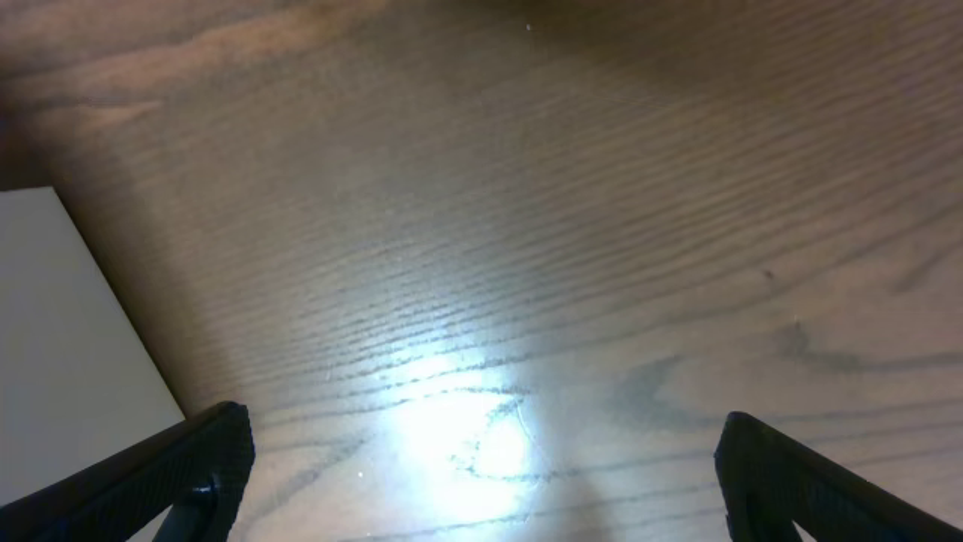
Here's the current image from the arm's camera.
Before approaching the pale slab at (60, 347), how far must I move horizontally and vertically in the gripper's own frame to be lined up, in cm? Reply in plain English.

Move the gripper 17.1 cm to the left and 4.0 cm down.

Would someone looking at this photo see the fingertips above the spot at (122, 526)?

Yes.

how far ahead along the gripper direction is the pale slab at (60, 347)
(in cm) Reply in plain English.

9.3 cm ahead.

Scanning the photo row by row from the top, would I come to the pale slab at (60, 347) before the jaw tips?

Yes.

